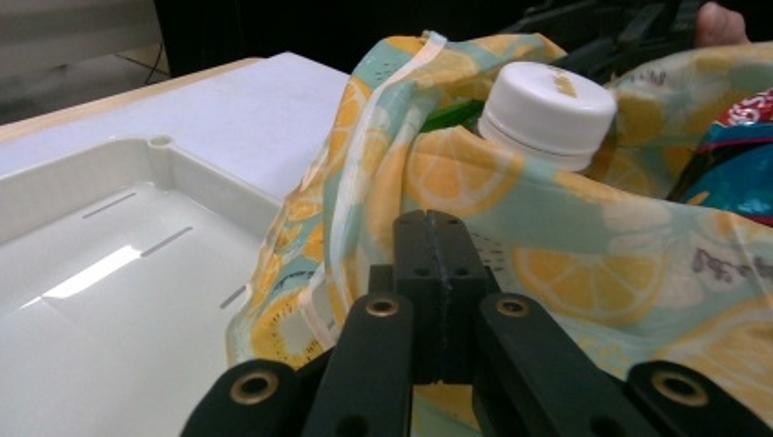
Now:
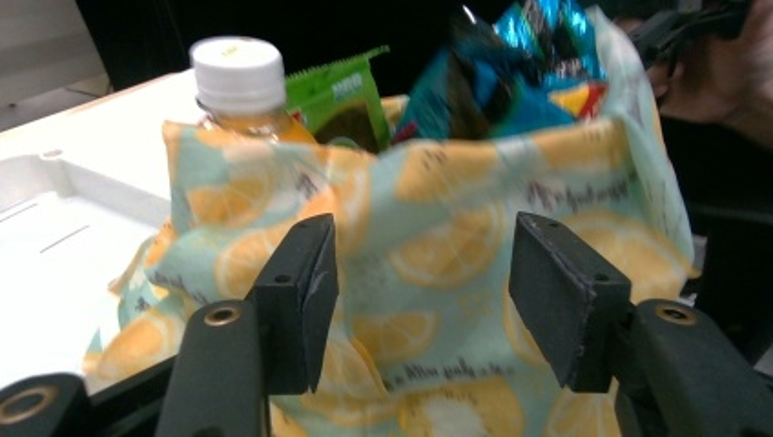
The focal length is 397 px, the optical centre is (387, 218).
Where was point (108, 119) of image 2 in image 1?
[197, 102]
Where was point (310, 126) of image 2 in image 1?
hidden
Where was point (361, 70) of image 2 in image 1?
hidden
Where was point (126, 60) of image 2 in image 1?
[183, 33]
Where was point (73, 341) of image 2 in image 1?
[190, 375]
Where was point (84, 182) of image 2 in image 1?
[190, 177]
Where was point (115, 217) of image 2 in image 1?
[219, 220]
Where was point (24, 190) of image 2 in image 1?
[124, 177]
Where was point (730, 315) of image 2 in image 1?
out of view
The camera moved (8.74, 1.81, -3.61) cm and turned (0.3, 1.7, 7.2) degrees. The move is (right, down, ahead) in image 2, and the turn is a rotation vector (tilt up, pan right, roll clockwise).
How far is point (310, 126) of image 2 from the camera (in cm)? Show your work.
Same point in image 1: hidden, so can't triangulate
Estimated depth ≈ 22.8 cm
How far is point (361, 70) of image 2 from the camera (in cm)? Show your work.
Same point in image 1: hidden, so can't triangulate
Estimated depth ≈ 25.0 cm
